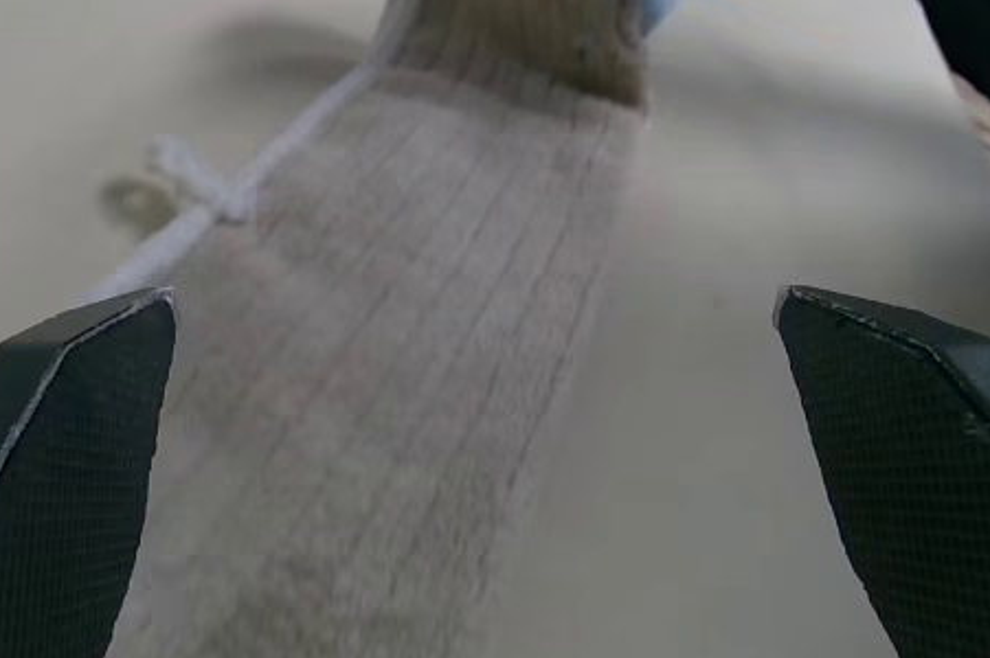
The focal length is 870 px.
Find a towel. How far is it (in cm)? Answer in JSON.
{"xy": [442, 435], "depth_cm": 19.0}
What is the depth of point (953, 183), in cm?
35.8
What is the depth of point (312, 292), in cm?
21.6
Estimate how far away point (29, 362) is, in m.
0.073
